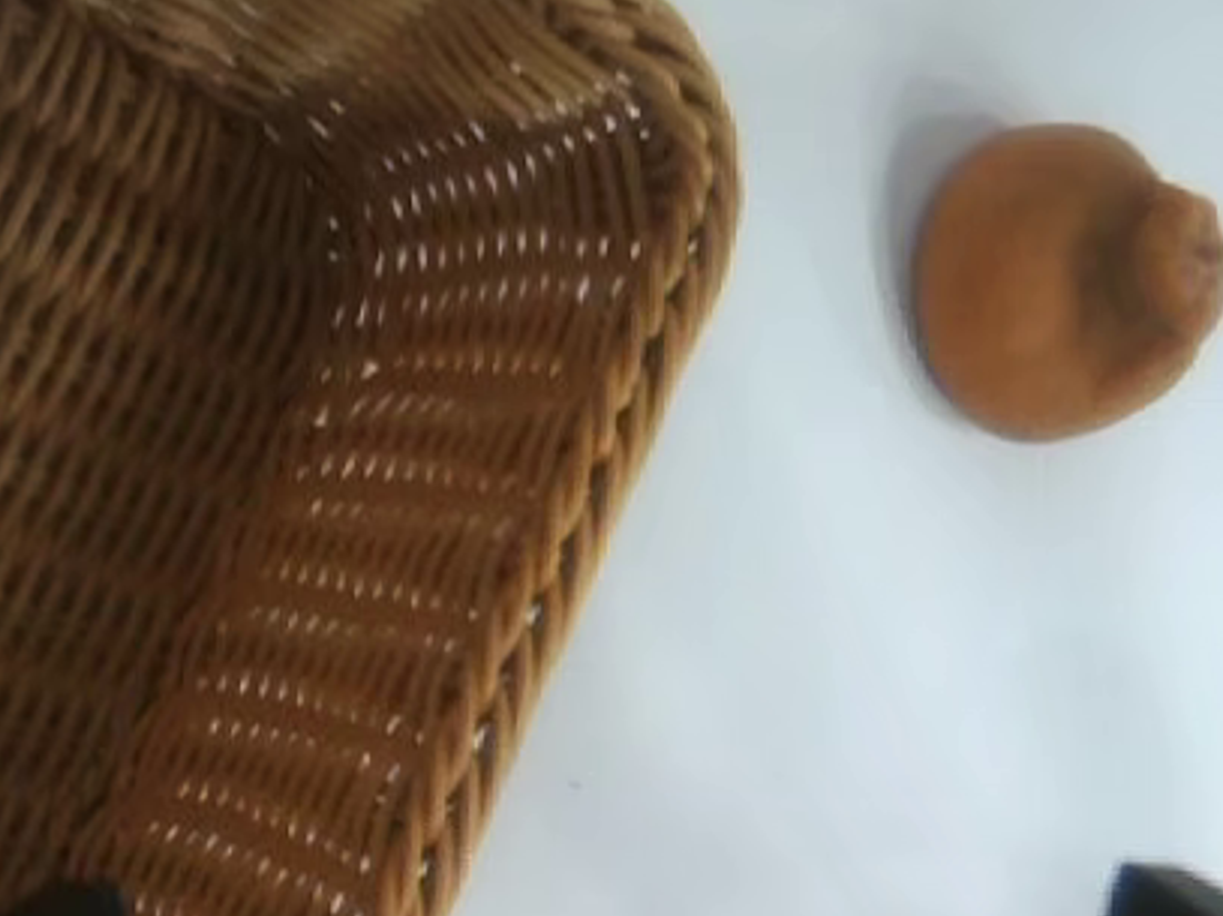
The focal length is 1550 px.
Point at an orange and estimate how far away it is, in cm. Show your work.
Location: (1068, 277)
Endpoints: (928, 201), (1186, 372)
Span in pixels = √((1186 - 928)² + (372 - 201)²) = 310 px
True span ≈ 8.2 cm
Depth = focal length · true span / span in pixels = 1550 · 8.2 / 310 = 41.0 cm
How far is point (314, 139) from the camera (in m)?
0.29
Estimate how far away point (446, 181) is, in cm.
28.4
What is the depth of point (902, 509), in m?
0.44
